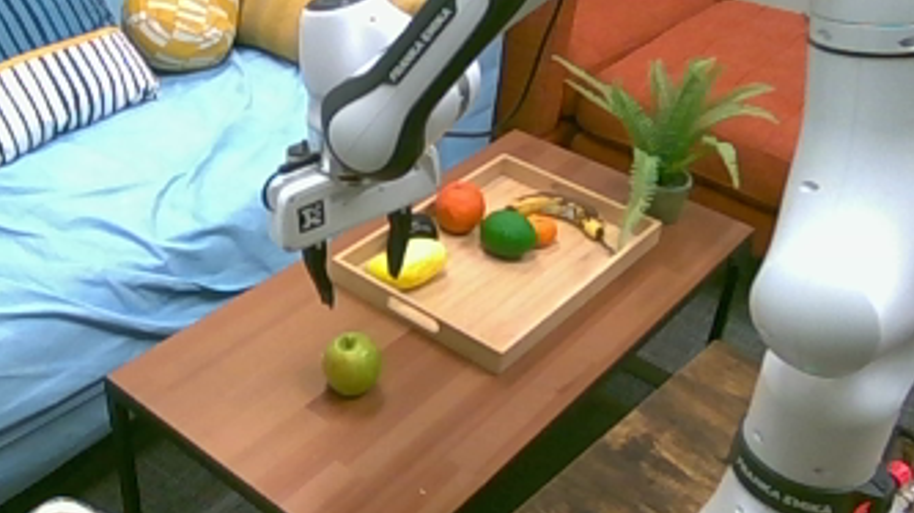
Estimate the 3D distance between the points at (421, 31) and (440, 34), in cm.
1.6
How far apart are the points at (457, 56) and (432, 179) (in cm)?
32.0
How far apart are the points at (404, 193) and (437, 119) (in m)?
0.207
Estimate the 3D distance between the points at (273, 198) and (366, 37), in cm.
19.3
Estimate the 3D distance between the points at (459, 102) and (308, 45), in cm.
15.5
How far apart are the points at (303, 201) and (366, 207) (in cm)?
8.2
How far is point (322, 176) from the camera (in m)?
1.114
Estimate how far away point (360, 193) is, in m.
1.148
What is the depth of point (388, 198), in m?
1.171
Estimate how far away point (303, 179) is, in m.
1.109
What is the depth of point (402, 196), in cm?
118.0
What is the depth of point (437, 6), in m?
0.870
